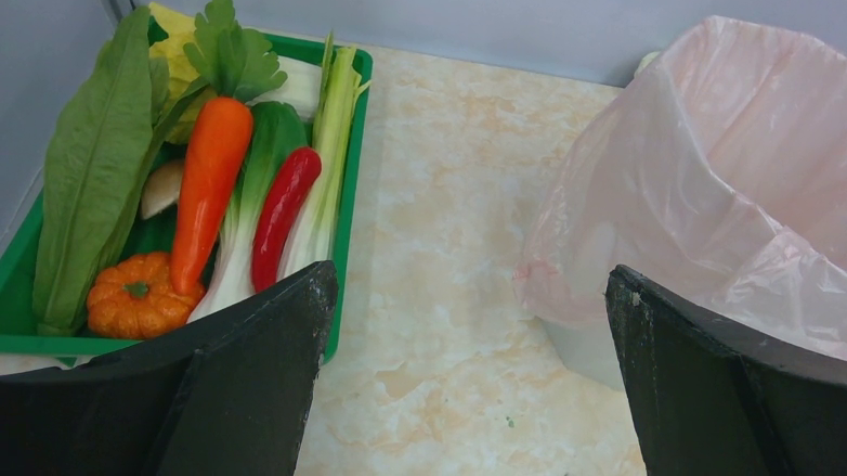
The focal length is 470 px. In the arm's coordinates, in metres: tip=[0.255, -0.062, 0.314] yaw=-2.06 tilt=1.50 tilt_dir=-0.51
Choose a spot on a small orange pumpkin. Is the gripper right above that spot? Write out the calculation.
Small orange pumpkin: at (135, 307)
Going straight down, the gripper lands at: (382, 445)
Error right in the picture ≈ -0.196 m
Error up in the picture ≈ 0.075 m
Picture right, in the arm's axes = (cos(yaw), sin(yaw)) = (cos(-2.06), sin(-2.06)) = (-0.470, -0.883)
Picture up, in the arm's axes = (-sin(yaw), cos(yaw)) = (0.883, -0.470)
Move = error right × picture right + error up × picture up = -0.196 × (-0.470, -0.883) + 0.075 × (0.883, -0.470) = (0.158, 0.138) m
Target = tip + move = (0.255, -0.062) + (0.158, 0.138) = (0.413, 0.076) m
Distance to move = √(0.158² + 0.138²) = 0.210 m
Lined up (within 0.02 m)? 0.210 ≥ 0.02, so no
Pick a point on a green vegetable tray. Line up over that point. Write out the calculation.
Green vegetable tray: at (151, 232)
Going straight down, the gripper lands at: (382, 445)
Error right in the picture ≈ -0.226 m
Error up in the picture ≈ 0.160 m
Picture right, in the arm's axes = (cos(yaw), sin(yaw)) = (cos(-2.06), sin(-2.06)) = (-0.470, -0.883)
Picture up, in the arm's axes = (-sin(yaw), cos(yaw)) = (0.883, -0.470)
Move = error right × picture right + error up × picture up = -0.226 × (-0.470, -0.883) + 0.160 × (0.883, -0.470) = (0.247, 0.124) m
Target = tip + move = (0.255, -0.062) + (0.247, 0.124) = (0.502, 0.062) m
Distance to move = √(0.247² + 0.124²) = 0.276 m
Lined up before moving (within 0.02 m)? 0.276 ≥ 0.02, so no
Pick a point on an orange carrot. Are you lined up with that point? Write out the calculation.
Orange carrot: at (221, 133)
Going straight down, the gripper lands at: (382, 445)
Error right in the picture ≈ -0.167 m
Error up in the picture ≈ 0.214 m
Picture right, in the arm's axes = (cos(yaw), sin(yaw)) = (cos(-2.06), sin(-2.06)) = (-0.470, -0.883)
Picture up, in the arm's axes = (-sin(yaw), cos(yaw)) = (0.883, -0.470)
Move = error right × picture right + error up × picture up = -0.167 × (-0.470, -0.883) + 0.214 × (0.883, -0.470) = (0.267, 0.047) m
Target = tip + move = (0.255, -0.062) + (0.267, 0.047) = (0.522, -0.015) m
Distance to move = √(0.267² + 0.047²) = 0.271 m
Lined up (within 0.02 m)? 0.271 ≥ 0.02, so no
